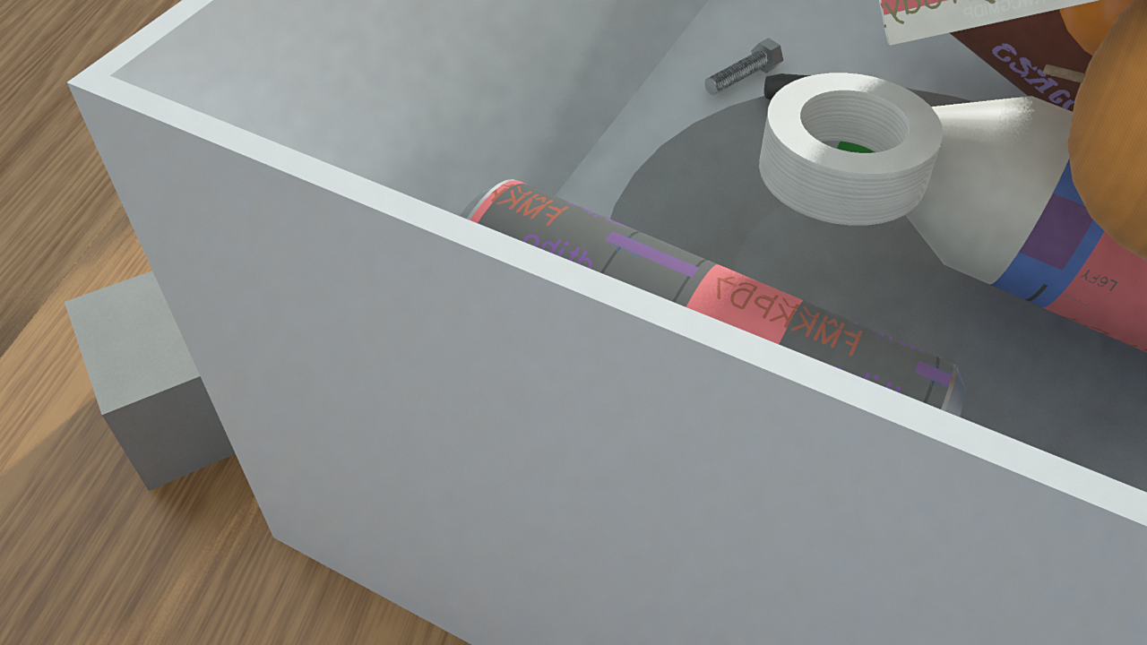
1. Looking at the roll of tape, how wide is it (centimeters)? Tell me briefly.
Maybe 4.9 cm.
2. Estimate how far from the lens the bolt is. Report lengths in centimeters. Tell me briefly.
It's 44.1 cm away.
3. distance the bolt at pixel (746, 66) and the bottle at pixel (1026, 217)
Report lengths in centimeters. Tell me briefly.
Roughly 17.4 cm.
